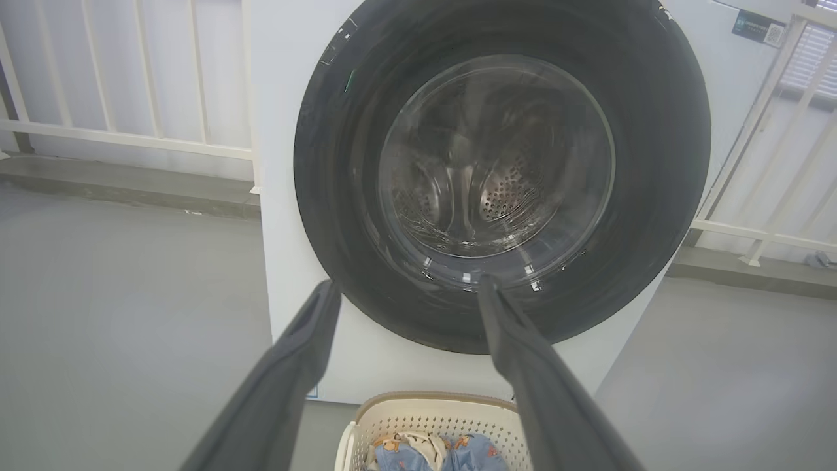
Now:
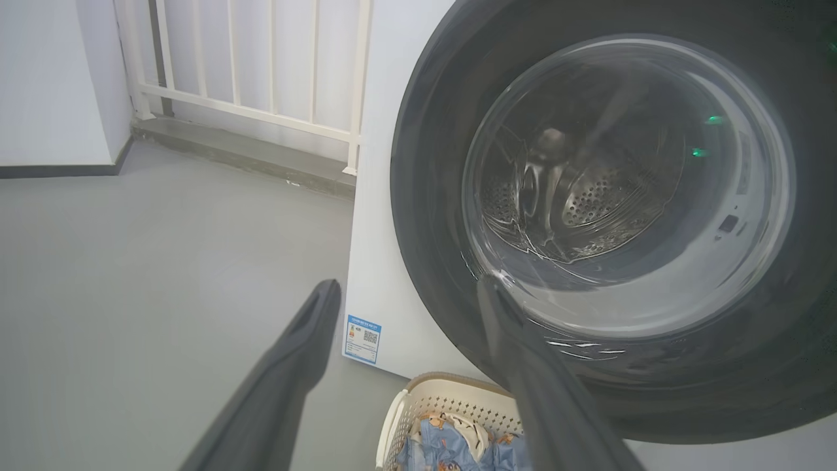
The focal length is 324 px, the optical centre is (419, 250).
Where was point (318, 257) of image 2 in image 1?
[235, 291]
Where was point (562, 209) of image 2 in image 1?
[478, 206]
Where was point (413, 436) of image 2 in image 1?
[370, 465]
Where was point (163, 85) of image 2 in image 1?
[15, 118]
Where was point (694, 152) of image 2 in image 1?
[580, 142]
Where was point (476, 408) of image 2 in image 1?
[429, 419]
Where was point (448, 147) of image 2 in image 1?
[357, 160]
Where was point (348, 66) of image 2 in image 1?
[239, 80]
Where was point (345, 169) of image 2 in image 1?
[252, 189]
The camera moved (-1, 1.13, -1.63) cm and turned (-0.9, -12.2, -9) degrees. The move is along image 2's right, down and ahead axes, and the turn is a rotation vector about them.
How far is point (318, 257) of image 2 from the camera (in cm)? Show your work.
Same point in image 1: (235, 291)
Lens distortion: small
With the camera's turn undone = (235, 291) rotated by (0.9, 12.2, 9) degrees = (314, 261)
Disparity in x = 314 − 318 = -4 px, too small to triangulate
Depth by eye ≈ 99.8 cm
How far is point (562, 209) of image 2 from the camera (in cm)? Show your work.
Same point in image 1: (478, 206)
Lens distortion: small
With the camera's turn undone = (478, 206) rotated by (0.9, 12.2, 9) degrees = (561, 214)
Disparity in y = 214 − 209 = 5 px, too small to triangulate
Depth by eye ≈ 46.2 cm
